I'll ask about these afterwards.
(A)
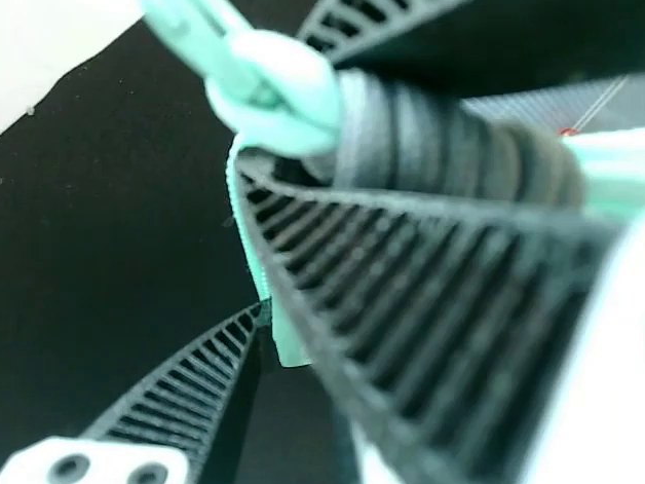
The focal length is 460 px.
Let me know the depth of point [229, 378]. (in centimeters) 10.2cm.
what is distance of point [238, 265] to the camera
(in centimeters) 33.1cm.
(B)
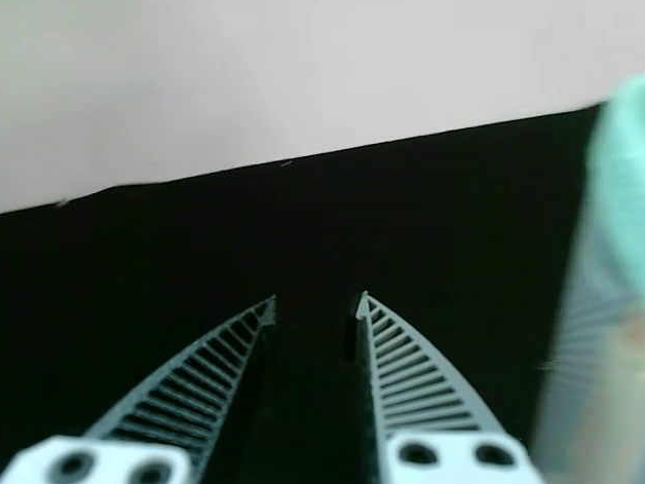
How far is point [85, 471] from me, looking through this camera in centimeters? 7.3cm.
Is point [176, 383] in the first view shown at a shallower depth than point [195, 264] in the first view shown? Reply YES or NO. YES.
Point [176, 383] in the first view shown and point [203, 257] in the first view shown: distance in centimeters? 25.2cm.
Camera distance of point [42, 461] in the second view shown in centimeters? 7.2cm.
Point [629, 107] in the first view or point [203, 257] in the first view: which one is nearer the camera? Point [629, 107] in the first view.
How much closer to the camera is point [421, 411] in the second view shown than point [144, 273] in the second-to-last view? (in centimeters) 26.3cm.
